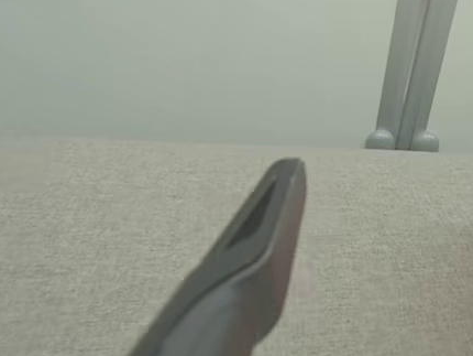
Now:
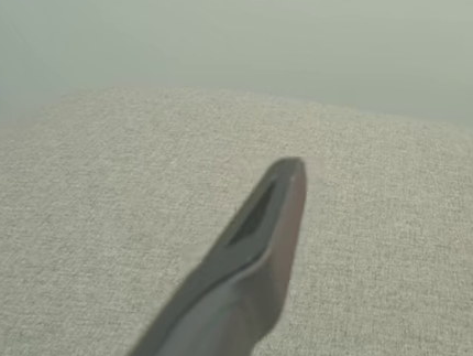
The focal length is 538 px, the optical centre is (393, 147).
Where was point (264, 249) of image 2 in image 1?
on the gripper
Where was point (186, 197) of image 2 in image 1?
out of view
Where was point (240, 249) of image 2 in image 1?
on the gripper
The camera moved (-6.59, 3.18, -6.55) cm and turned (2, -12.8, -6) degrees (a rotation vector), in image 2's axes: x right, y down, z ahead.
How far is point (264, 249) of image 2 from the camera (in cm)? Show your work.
In image 1: it moves with the camera, so can't triangulate
Estimated depth: about 8.1 cm
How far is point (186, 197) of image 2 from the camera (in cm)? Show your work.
In image 1: out of view, so can't triangulate
Estimated depth: about 32.1 cm
